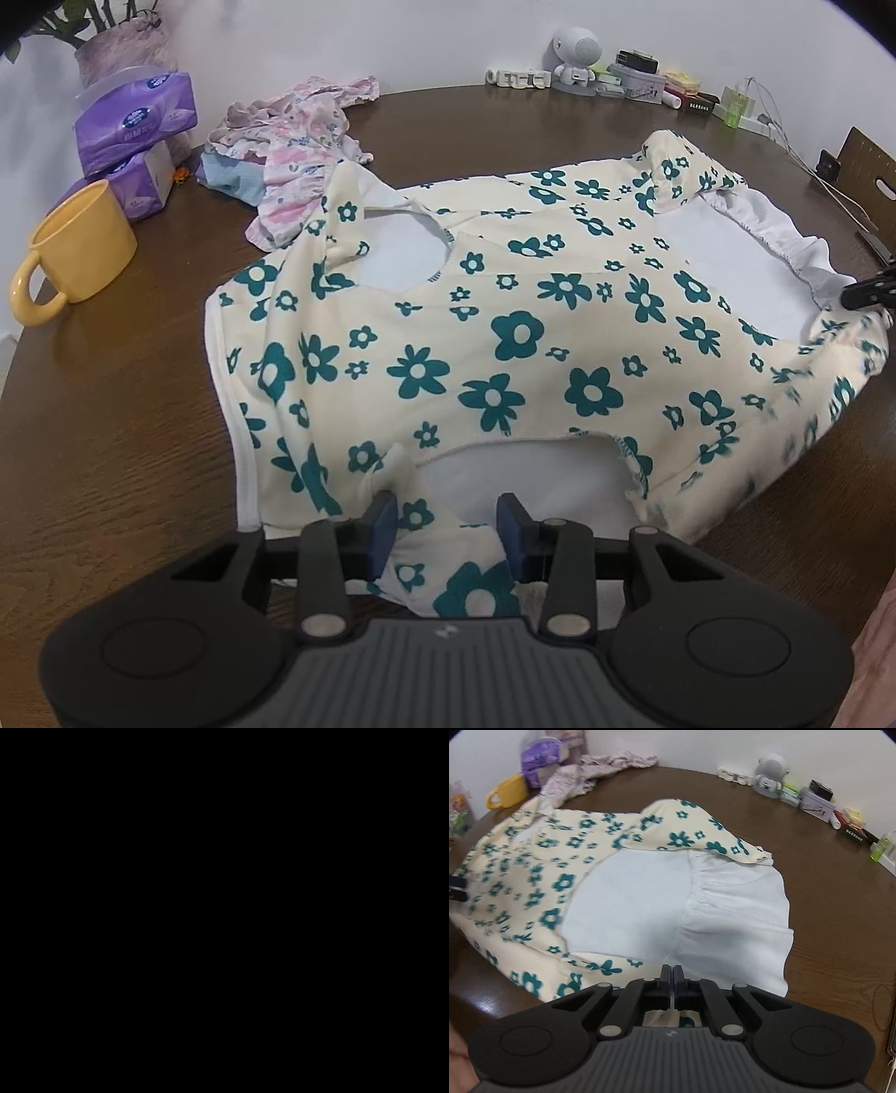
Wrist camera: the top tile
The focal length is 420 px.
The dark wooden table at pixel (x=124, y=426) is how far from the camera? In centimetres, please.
18.7 centimetres
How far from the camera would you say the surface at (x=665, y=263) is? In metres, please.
0.256 metres
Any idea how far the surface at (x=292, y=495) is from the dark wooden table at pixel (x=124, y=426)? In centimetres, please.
12.6 centimetres
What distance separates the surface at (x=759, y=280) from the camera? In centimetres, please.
26.1 centimetres
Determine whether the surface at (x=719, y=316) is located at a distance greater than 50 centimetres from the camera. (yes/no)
no
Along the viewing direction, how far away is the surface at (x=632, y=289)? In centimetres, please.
23.4 centimetres
